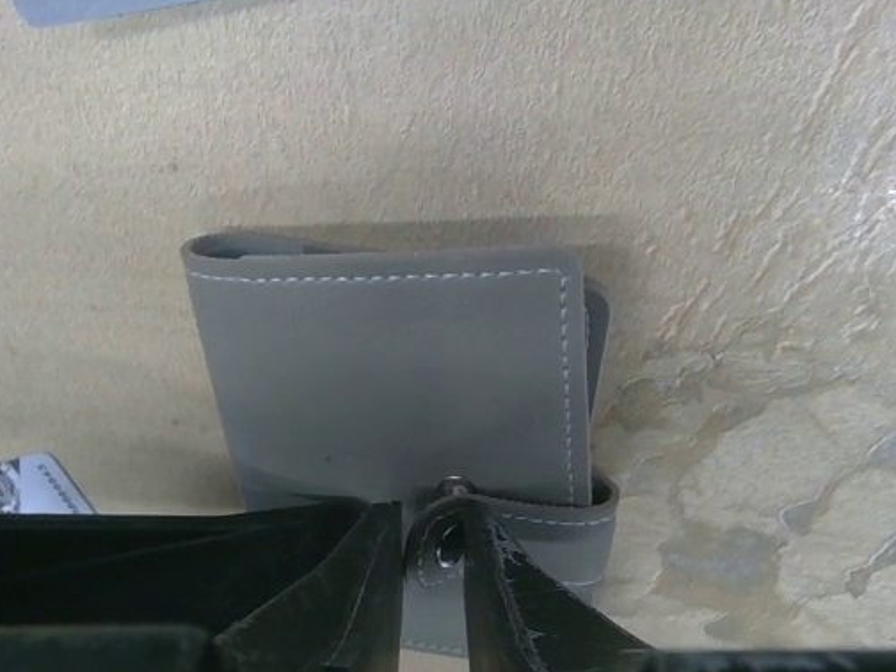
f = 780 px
the card holder located at (404, 363) distance along gripper axis ... 0.7 in
lateral move to align with the card holder located at (404, 363) ... left 0.2 in
